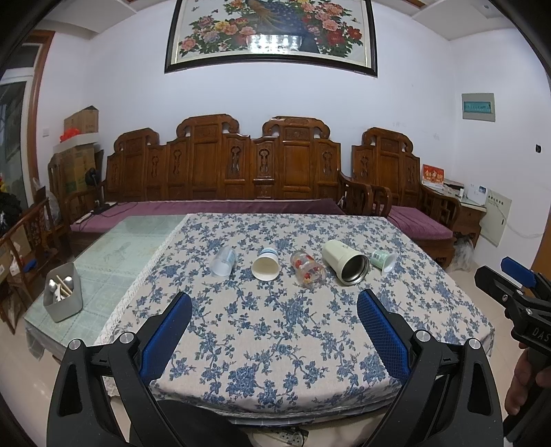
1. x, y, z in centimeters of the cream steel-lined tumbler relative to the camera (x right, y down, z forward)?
(17.0, 6.9, 49.1)
